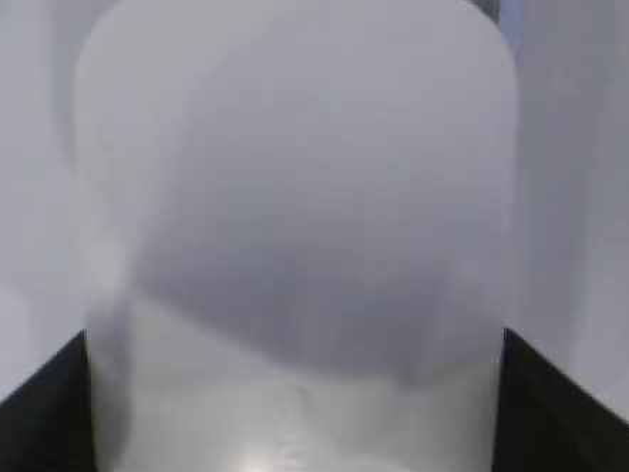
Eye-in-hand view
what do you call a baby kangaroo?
a baby kangaroo is called a joey.
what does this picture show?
it's a very blurry close-up of a pale grey shape with rounded corners, with dark pieces at the lower left and right.
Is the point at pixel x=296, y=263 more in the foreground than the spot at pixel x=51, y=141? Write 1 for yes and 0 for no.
1
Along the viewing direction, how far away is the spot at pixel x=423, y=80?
roughly 3.7 inches
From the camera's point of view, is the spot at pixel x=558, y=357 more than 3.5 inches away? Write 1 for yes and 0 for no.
1
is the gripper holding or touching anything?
it's too blurry to tell, though a pale rounded shape sits between the dark parts at the bottom corners.
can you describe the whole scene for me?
a big, blurry, pale grey shape with rounded upper corners fills most of the view, with a darker grey patch across its middle. the background is a soft grey too, and there are dark shapes in both bottom corners. it's too out of focus to say for sure what the pale thing is.
